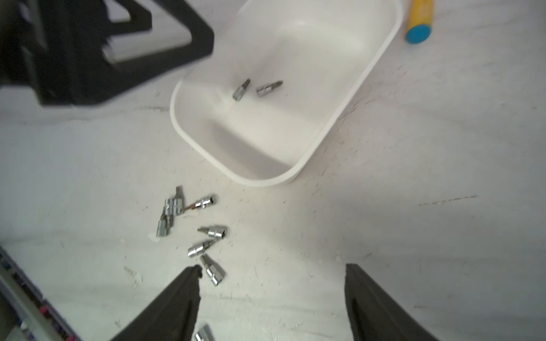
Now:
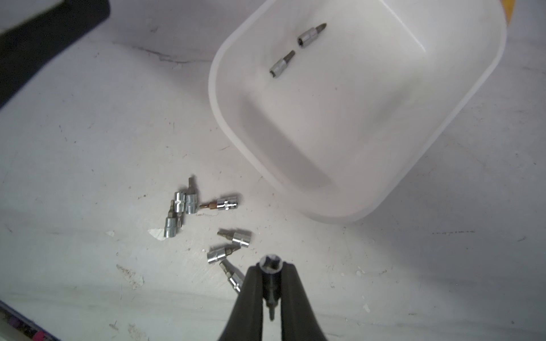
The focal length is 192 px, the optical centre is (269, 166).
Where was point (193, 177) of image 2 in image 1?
[180, 187]
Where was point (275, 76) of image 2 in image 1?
[237, 100]
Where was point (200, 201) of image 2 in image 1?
[185, 205]
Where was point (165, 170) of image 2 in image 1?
[161, 185]
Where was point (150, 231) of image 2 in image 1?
[149, 235]
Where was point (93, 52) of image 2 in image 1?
[123, 118]
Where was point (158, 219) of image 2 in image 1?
[155, 224]
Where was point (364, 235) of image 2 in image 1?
[336, 217]
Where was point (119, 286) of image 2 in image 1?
[124, 285]
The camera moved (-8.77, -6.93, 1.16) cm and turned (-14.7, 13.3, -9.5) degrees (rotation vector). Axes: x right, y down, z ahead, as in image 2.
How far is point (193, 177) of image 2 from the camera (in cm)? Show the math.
In image 1: (180, 187)
Lens distortion: small
With the camera's turn undone = (180, 187) rotated by (14.7, -13.3, 9.5) degrees = (118, 115)
Parallax in x = 118 - 193 = -75 px
Pixels from centre = 118 - 269 = -151 px
Depth = (focal length * move right - pixels from centre * move ahead) / parallax = (192 * (-8.77) - (-151) * 1.16) / (-75) = (-1683.84 - (-175.16)) / (-75) = -1508.68 / (-75) = 20.1 cm
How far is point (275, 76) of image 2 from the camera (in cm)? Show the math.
In image 1: (237, 100)
Lens distortion: small, but non-square pixels can throw off triangulation
Depth ≈ 20.7 cm
